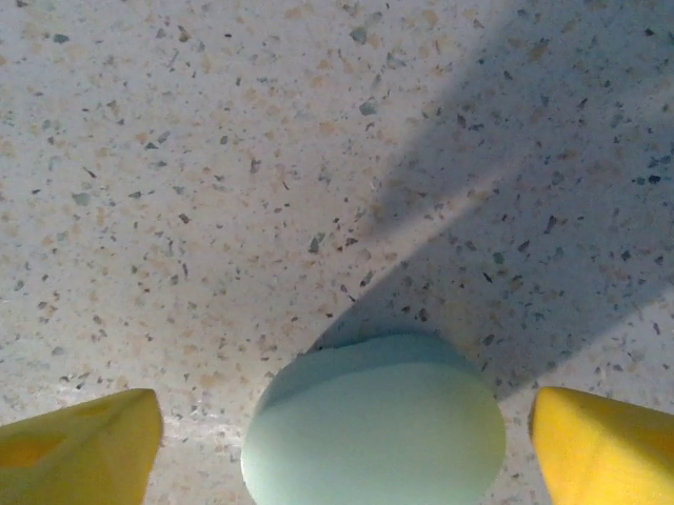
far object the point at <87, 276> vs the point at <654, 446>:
the point at <87, 276>
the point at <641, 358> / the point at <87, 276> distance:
0.151m
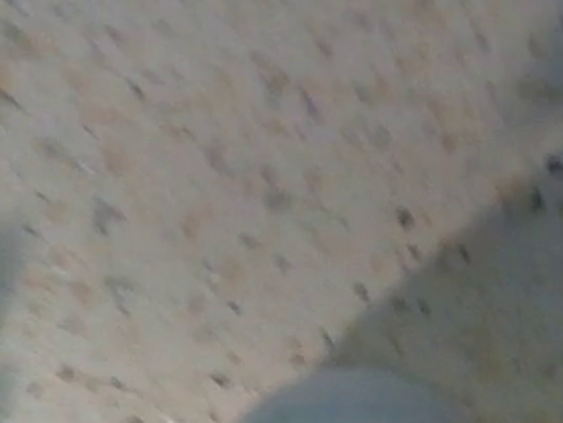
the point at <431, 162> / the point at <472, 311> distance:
0.021m
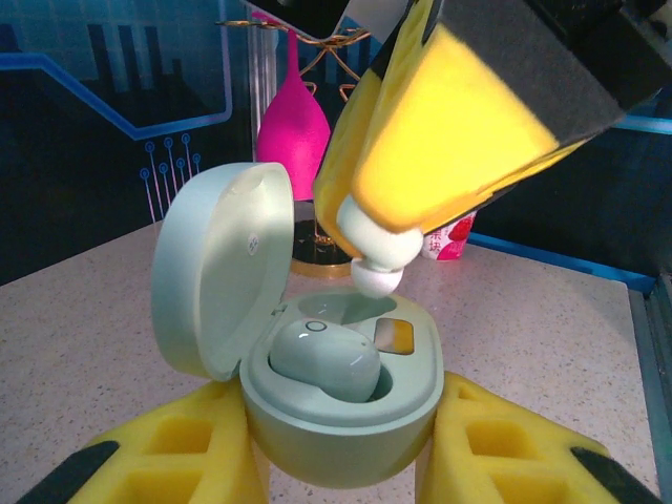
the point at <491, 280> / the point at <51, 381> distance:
0.525m
